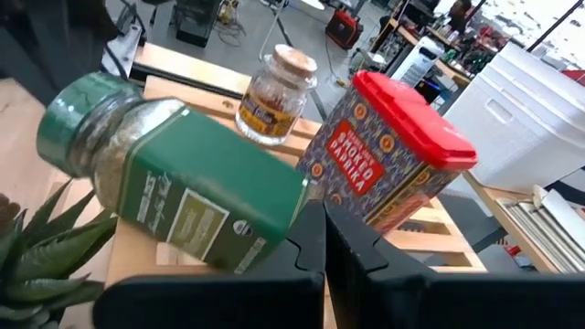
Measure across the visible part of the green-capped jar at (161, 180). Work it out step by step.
True size ≈ 5.0 cm
Opposite edges: (135, 223), (202, 114)
Size in the image = √((202 - 135)² + (223 - 114)²) = 128 px
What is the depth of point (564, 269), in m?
0.71
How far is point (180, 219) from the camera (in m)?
0.11
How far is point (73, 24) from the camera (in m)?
0.13
